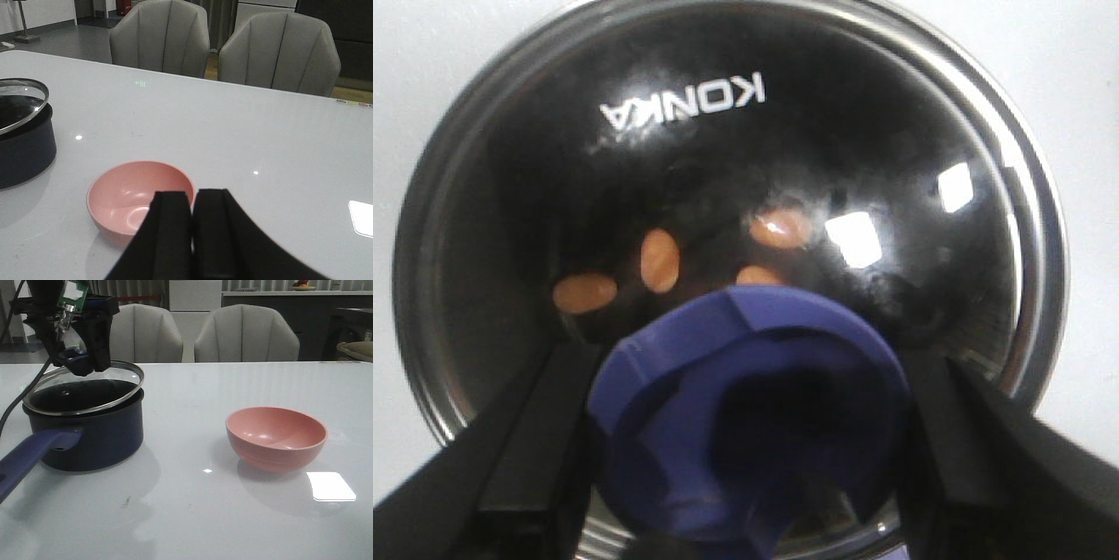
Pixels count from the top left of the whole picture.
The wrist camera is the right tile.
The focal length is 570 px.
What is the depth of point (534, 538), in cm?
7.4
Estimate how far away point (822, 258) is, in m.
0.228
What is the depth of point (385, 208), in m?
0.248
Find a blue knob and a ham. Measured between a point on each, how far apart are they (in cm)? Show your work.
Blue knob: pixel (746, 425), depth ≈ 9.7 cm
Ham: pixel (658, 258), depth ≈ 23.6 cm
Offset across the image ≈ 4.6 cm
Depth offset = 23.6 - 9.7 = 13.9 cm
Distance = sqrt(offset across the image^2 + depth offset^2) = sqrt(4.6^2 + 13.9^2) = 14.6 cm
